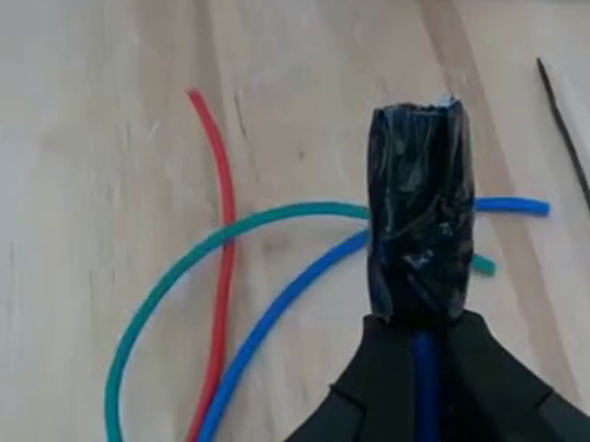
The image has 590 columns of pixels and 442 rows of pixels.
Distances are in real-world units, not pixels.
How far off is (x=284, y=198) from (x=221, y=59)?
0.076 meters

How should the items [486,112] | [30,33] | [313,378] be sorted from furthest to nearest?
[30,33]
[486,112]
[313,378]

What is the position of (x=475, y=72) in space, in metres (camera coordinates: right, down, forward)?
(0.076, -0.063, 0.243)

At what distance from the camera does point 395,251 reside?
3.87 inches

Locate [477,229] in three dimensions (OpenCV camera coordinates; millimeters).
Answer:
(70, 3, 218)

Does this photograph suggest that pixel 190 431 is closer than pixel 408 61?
Yes

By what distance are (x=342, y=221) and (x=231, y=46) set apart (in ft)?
0.334

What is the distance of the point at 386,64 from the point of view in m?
0.254

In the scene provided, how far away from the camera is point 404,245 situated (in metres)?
0.098

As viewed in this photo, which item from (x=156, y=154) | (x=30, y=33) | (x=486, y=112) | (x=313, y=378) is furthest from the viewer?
(x=30, y=33)

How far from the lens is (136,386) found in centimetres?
22.6

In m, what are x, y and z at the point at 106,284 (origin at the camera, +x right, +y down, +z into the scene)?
(-0.073, 0.025, 0.245)

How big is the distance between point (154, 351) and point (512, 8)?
206 mm

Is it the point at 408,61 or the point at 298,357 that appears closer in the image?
the point at 298,357

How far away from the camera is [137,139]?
268 millimetres

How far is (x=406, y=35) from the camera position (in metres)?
0.258

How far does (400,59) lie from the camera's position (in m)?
0.254

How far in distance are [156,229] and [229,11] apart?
4.30 inches

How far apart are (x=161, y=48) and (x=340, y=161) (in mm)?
105

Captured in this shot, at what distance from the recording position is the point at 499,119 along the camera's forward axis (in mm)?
233

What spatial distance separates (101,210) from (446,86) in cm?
15.3

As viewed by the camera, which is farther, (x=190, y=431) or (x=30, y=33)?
(x=30, y=33)

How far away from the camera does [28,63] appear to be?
298mm
